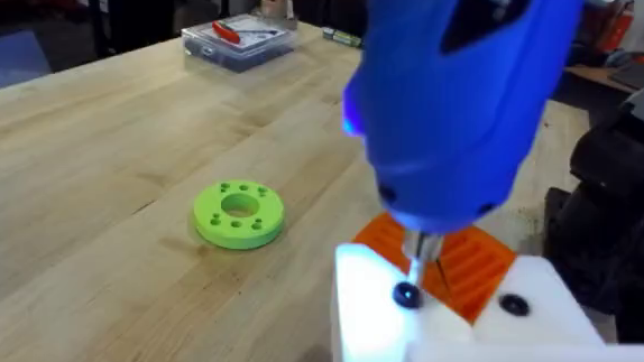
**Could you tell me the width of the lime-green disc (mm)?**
84 mm.

